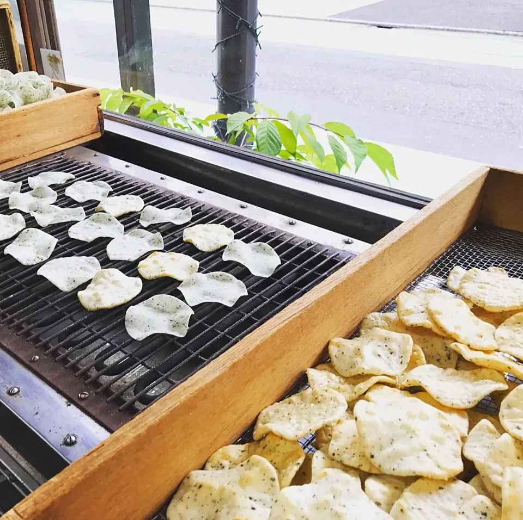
So how far away from us is the green plant in this picture?
Answer:
1.37 meters
I want to know how far the green leaf at (x=382, y=160) is from the camera.
Answer:
1.36 meters
